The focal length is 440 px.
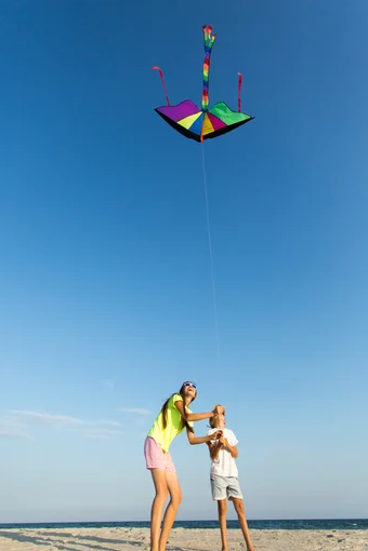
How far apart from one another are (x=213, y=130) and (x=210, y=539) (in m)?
5.71

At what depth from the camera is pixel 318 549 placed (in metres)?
4.56

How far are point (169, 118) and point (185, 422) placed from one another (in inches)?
170

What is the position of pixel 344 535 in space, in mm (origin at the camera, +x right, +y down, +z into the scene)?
(2110, 3414, 5810)

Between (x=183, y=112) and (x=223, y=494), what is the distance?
16.9ft

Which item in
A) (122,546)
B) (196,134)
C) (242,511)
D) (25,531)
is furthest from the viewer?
(25,531)

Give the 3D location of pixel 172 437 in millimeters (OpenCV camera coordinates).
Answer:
(-107, 1498, 4070)

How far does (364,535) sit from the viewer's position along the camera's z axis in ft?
18.9

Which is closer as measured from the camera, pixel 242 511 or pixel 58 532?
pixel 242 511

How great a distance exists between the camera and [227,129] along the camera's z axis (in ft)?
21.3

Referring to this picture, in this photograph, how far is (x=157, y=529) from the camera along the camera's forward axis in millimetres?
3744

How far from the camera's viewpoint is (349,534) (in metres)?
5.94

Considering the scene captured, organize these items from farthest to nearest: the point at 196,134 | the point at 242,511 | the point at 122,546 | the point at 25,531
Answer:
1. the point at 25,531
2. the point at 196,134
3. the point at 122,546
4. the point at 242,511

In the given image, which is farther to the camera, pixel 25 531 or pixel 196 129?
pixel 25 531

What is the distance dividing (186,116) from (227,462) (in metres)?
4.82

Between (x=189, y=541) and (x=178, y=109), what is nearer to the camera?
(x=189, y=541)

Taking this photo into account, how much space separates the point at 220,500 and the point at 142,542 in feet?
6.01

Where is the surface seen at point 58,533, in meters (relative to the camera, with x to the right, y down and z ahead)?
(-1.99, 4.09, 6.95)

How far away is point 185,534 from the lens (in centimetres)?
661

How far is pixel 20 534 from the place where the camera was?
6.83 meters

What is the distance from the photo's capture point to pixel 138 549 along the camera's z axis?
4.82m

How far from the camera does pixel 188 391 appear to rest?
165 inches

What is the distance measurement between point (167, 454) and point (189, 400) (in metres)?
0.53
